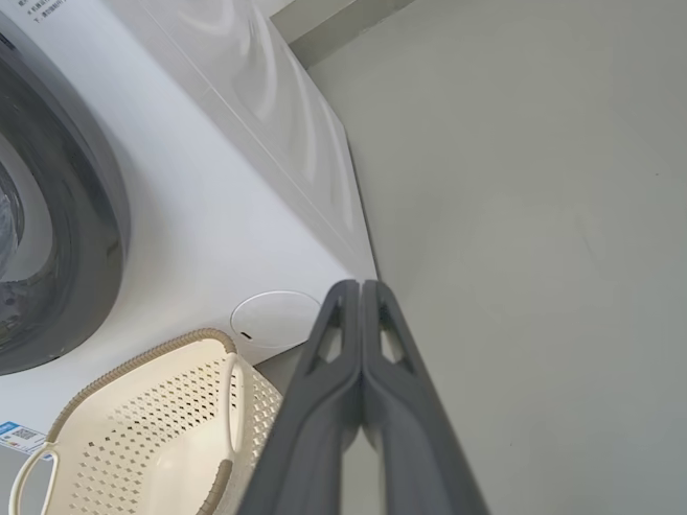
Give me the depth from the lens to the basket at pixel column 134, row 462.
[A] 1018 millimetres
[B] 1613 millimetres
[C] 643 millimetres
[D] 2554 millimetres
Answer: C
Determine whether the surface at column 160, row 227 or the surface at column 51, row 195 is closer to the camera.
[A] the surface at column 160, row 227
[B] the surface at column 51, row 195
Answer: B
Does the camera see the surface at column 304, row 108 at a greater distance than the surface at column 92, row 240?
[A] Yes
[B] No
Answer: A
